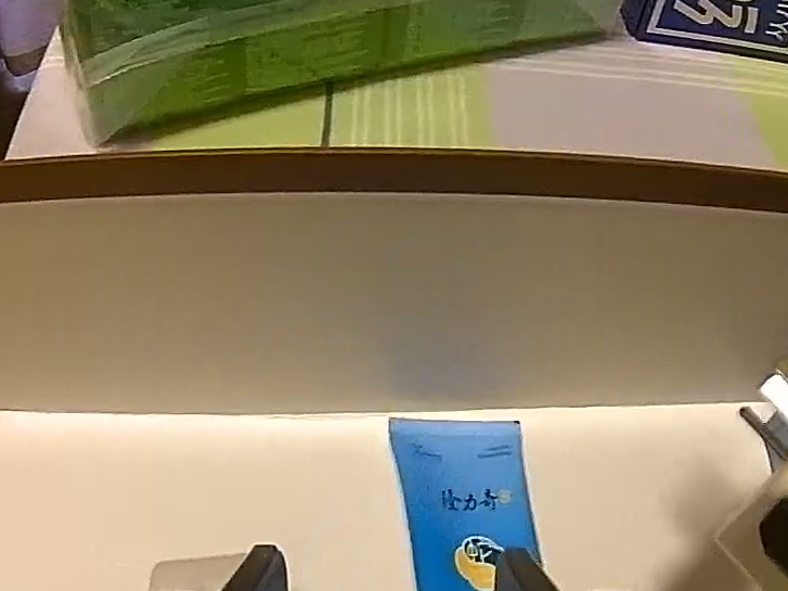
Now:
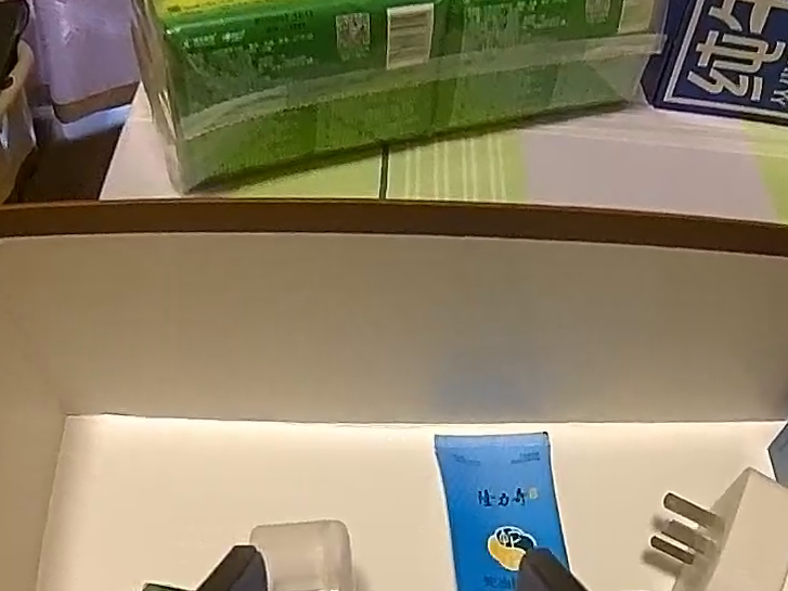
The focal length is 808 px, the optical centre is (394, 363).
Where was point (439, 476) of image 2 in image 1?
[395, 473]
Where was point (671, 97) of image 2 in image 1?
[655, 28]
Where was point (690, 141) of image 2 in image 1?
[676, 77]
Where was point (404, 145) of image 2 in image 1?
[351, 84]
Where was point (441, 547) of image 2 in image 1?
[399, 554]
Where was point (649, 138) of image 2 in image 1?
[629, 73]
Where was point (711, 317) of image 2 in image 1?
[718, 287]
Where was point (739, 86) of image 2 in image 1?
[732, 16]
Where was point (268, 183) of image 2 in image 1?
[193, 132]
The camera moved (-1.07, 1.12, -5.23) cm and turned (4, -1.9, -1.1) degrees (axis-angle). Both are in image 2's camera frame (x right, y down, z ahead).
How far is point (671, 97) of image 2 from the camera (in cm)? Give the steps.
Same point in image 1: (655, 28)
Lens distortion: too large to triangulate
Estimated depth ≈ 44.9 cm
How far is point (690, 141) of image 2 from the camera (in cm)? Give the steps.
Same point in image 1: (676, 77)
Lens distortion: too large to triangulate
Estimated depth ≈ 44.3 cm
